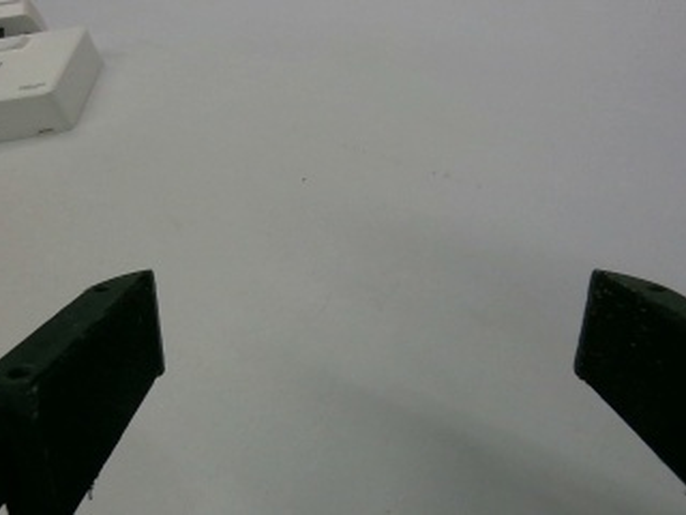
Between the spot at pixel (x=262, y=419) and the spot at pixel (x=196, y=97), what's closest to the camera?
=> spot at pixel (x=262, y=419)
Please tell me the depth of the spot at pixel (x=110, y=185) as seen from the camera. Report lengths in cm. Just the number.
=> 22.0
Would you say the spot at pixel (x=680, y=144) sits under 30cm away from the camera?
=> yes
Is it the case that the spot at pixel (x=556, y=67) is closer to the camera than the spot at pixel (x=386, y=22)?
=> yes
Tell me how far into the scene the spot at pixel (x=91, y=310) sits, measured from the camera. Report lengths in cm. Just the number.
=> 7.4
I'd like to know the distance between the spot at pixel (x=556, y=67) and the spot at pixel (x=386, y=22). Report lengths in cm. Just the number.
=> 11.6
Distance of the spot at pixel (x=680, y=144) relative to the spot at pixel (x=110, y=185) in cm? Just the number.
=> 25.8
